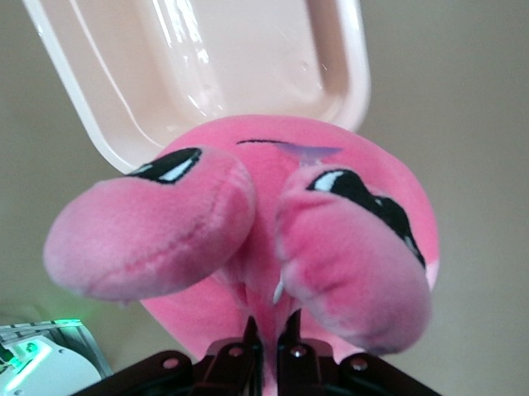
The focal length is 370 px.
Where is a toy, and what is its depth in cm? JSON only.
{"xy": [264, 217], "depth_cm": 13.1}
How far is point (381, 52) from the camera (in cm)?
38.9
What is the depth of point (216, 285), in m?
0.142
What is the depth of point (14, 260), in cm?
55.9
